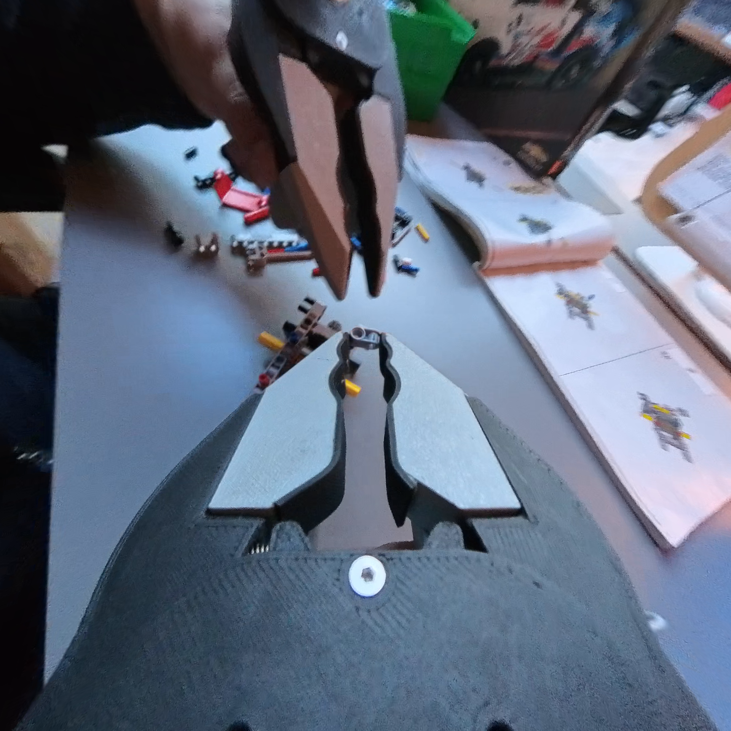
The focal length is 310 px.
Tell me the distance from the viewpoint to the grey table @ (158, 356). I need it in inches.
7.6
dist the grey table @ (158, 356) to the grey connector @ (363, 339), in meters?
0.137
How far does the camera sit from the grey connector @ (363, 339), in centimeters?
14.7
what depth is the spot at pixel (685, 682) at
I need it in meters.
0.174
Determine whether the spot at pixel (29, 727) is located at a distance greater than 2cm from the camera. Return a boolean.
true
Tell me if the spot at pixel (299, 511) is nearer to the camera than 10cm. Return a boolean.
true
